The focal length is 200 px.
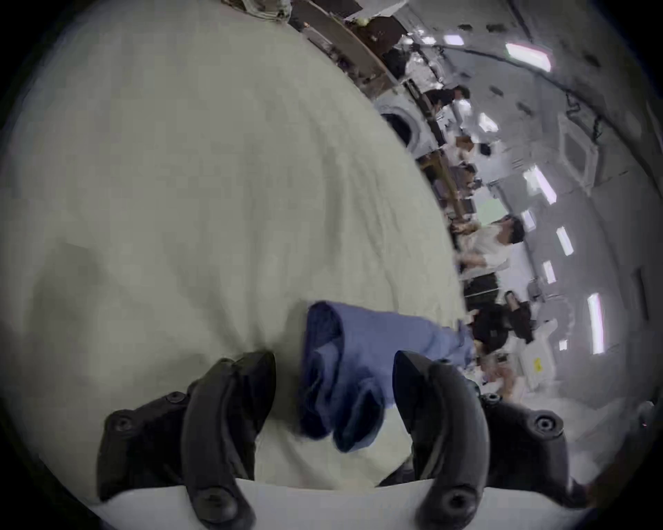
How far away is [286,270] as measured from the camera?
3.91 inches

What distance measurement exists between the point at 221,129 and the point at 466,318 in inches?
48.69

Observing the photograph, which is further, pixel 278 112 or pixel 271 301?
pixel 278 112

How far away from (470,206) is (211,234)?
9.231 ft

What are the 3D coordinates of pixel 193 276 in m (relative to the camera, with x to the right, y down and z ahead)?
(-0.052, 0.004, 0.063)

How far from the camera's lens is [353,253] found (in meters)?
0.151

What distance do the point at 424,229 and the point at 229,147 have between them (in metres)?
0.432

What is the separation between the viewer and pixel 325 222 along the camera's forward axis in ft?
0.435

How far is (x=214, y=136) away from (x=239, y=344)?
0.340 ft

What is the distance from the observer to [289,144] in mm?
122

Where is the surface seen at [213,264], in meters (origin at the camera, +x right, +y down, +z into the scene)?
(-0.048, 0.000, 0.070)

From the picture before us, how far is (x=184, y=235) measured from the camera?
0.062 m

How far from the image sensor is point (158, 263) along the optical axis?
5.3cm

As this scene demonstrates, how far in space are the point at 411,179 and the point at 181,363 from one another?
0.627 meters

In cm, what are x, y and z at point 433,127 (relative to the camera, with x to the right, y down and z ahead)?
(70.9, -96.3, 102.6)

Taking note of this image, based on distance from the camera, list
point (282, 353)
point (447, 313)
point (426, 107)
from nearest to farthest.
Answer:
point (282, 353) → point (447, 313) → point (426, 107)

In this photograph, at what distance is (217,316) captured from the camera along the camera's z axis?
0.068 m

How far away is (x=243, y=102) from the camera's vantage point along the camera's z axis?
0.309 feet

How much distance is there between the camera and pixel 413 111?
953 millimetres

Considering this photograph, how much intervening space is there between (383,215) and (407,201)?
171 millimetres

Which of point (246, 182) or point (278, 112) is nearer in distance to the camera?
point (246, 182)

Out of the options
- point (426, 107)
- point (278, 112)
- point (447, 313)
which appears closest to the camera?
point (278, 112)
